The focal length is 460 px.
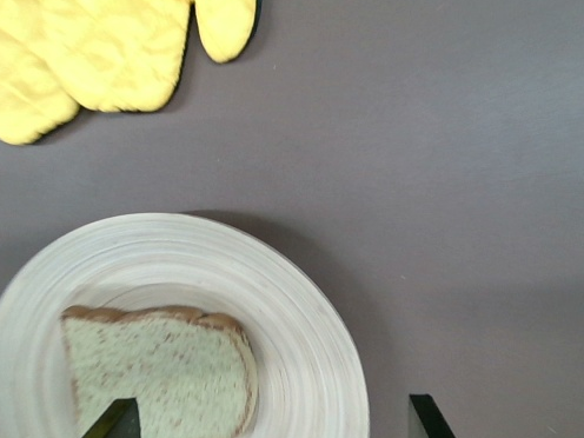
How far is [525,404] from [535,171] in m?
0.18

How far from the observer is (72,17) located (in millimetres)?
328

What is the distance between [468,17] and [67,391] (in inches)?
16.33

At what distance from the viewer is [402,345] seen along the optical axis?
35.1 cm

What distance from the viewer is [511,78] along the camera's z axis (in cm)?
32.5

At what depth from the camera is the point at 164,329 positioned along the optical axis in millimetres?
337

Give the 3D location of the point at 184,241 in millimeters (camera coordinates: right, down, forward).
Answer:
(-76, 17, 326)

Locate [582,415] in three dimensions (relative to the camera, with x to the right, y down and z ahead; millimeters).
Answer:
(224, 151, 336)

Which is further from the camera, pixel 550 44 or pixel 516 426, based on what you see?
pixel 516 426

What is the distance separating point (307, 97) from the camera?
344 millimetres

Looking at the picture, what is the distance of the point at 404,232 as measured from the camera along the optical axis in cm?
34.3

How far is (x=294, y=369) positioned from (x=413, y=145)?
188mm

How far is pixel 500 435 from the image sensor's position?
34.6 centimetres

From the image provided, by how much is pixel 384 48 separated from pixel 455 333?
0.22 meters

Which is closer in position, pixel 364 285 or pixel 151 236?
pixel 151 236

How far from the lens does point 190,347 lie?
0.34 metres

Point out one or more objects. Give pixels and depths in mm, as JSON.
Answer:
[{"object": "bread", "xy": [154, 373], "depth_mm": 342}, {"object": "plate", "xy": [306, 344], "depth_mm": 325}]
